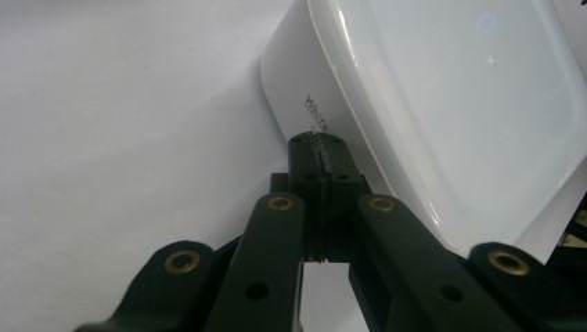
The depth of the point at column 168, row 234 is 11 cm.
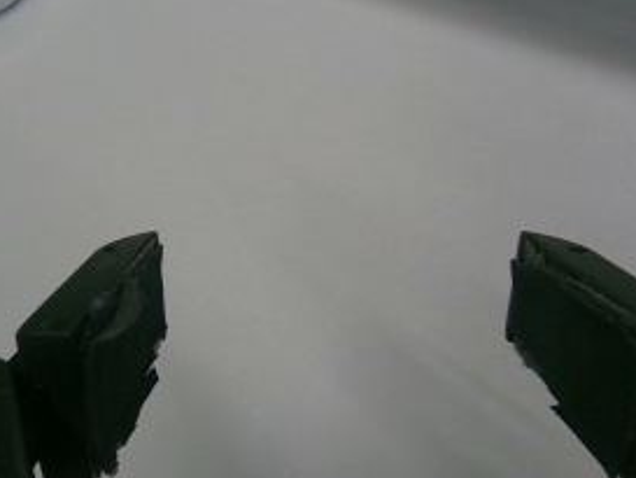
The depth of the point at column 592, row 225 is 17 cm.
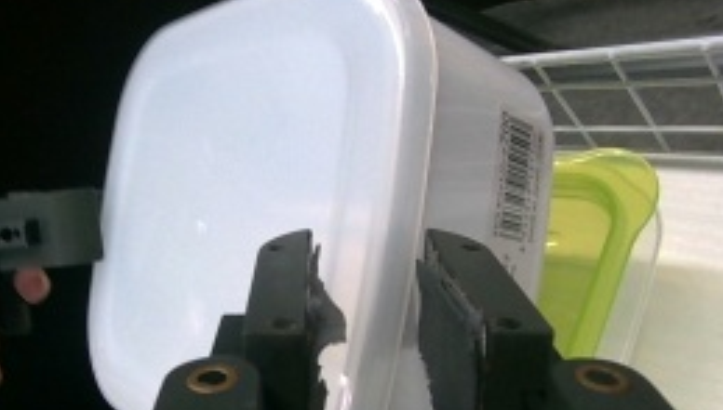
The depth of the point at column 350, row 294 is 10 cm.
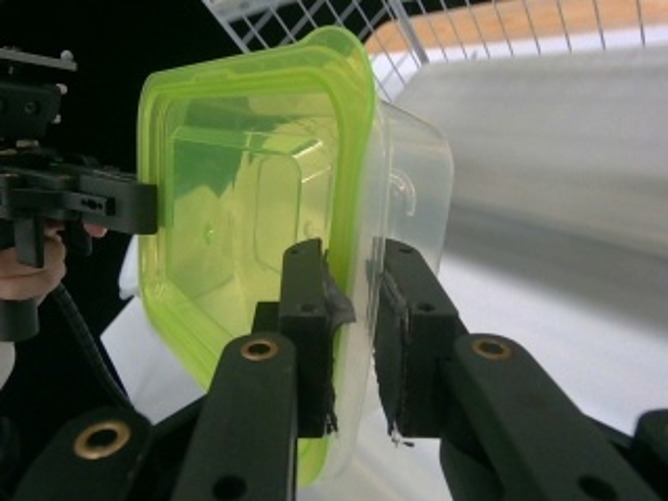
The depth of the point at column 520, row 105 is 37 cm.
